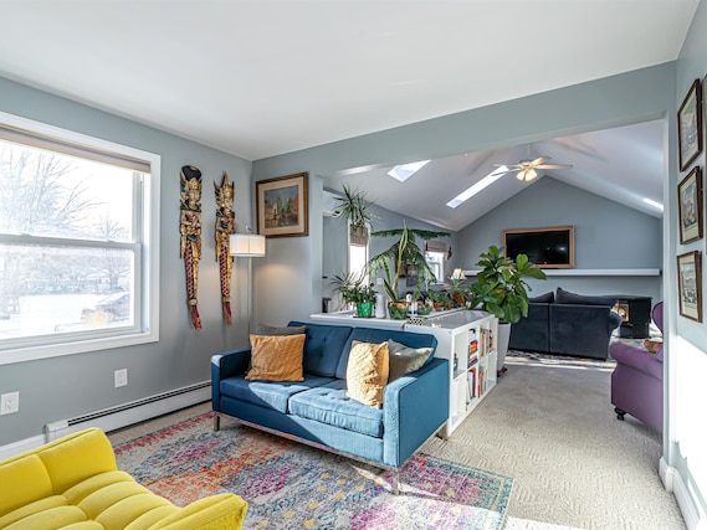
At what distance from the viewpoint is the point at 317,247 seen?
12.3ft

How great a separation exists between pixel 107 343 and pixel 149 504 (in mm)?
2024

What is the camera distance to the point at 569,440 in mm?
2635

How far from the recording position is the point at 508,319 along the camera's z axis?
399cm

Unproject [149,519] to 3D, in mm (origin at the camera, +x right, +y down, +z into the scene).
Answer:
(-625, 784, 1155)

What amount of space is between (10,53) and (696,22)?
11.9 feet

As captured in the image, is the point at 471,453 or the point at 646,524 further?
the point at 471,453

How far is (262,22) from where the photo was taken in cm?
186

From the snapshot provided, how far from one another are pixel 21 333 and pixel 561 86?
3981 millimetres

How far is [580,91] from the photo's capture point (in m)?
2.36

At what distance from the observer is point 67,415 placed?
272 centimetres

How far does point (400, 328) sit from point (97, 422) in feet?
7.91

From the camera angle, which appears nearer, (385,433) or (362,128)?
(385,433)

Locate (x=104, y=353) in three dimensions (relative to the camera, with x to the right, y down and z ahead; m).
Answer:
(-1.91, 0.68, 2.91)

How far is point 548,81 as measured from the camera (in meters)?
2.35

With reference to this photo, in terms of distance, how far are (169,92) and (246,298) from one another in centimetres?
214

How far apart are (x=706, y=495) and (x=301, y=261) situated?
3202 mm

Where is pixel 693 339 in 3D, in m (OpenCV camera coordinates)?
(1.65, 0.36, 1.70)

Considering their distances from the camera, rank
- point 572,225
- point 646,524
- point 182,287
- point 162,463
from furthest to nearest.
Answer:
1. point 572,225
2. point 182,287
3. point 162,463
4. point 646,524

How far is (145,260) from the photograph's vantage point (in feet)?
10.5

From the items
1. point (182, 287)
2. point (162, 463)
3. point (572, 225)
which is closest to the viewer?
point (162, 463)

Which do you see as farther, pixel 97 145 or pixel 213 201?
pixel 213 201

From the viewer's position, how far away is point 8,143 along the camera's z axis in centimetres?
249
